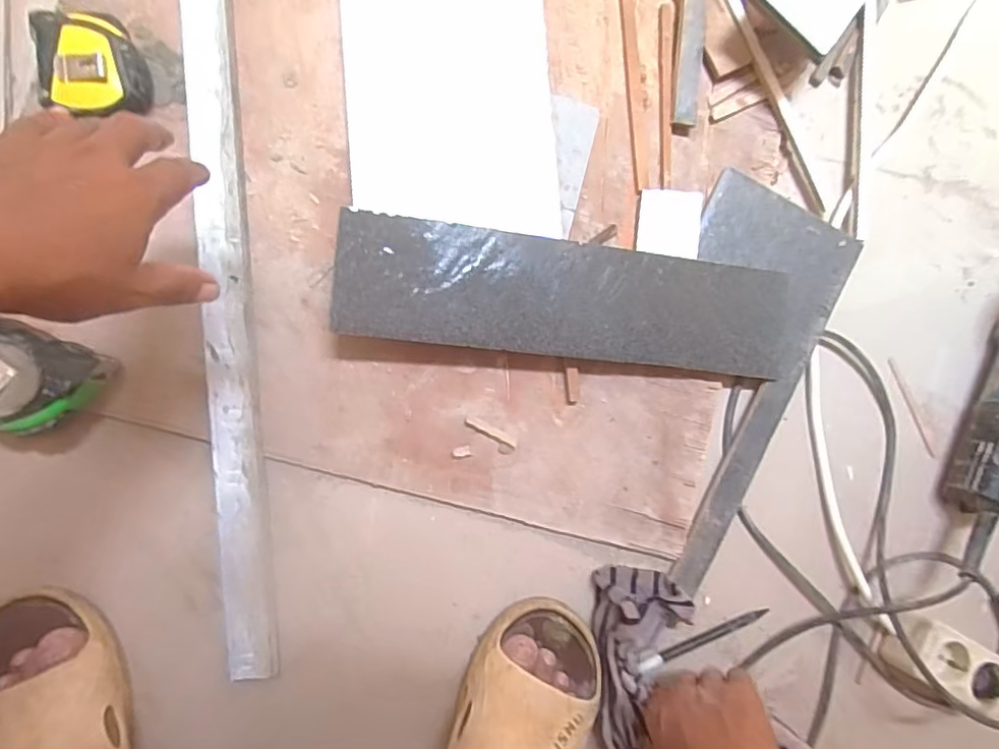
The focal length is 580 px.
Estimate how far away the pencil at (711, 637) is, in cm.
53.0
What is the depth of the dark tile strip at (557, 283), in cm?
47.9
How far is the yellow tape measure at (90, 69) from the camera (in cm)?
43.7
